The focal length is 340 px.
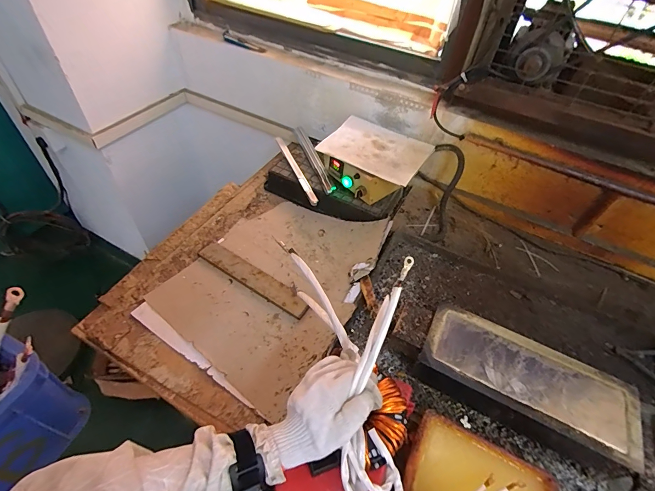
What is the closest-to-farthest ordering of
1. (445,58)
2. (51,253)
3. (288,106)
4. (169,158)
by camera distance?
(445,58) → (288,106) → (169,158) → (51,253)

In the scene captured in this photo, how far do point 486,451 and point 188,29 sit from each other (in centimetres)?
142.5

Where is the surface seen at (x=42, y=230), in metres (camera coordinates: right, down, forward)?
(-1.368, -0.072, 1.652)

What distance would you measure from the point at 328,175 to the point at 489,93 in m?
0.441

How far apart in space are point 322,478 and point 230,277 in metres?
0.483

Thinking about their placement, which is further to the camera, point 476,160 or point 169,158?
point 169,158

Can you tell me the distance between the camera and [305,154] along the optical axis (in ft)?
3.409

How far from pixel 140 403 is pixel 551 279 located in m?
1.458

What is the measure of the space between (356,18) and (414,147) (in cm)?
38.6

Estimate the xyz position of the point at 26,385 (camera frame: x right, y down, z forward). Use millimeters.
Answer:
(-428, 199, 490)

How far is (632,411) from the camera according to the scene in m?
0.552

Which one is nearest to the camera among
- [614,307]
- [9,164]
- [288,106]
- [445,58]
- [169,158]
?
[614,307]

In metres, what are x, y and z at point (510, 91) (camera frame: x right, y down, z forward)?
(0.414, -0.349, 0.777)

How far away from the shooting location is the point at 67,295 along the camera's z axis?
1.682m

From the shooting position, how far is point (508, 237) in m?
0.944

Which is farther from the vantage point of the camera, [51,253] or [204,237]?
[51,253]

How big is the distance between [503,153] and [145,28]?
1158 millimetres

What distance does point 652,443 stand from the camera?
54.3cm

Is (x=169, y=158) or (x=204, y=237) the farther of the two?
(x=169, y=158)

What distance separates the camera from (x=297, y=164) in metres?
0.993

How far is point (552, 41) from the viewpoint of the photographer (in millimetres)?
749

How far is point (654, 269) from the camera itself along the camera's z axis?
865mm

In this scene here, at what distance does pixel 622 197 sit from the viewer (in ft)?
2.678
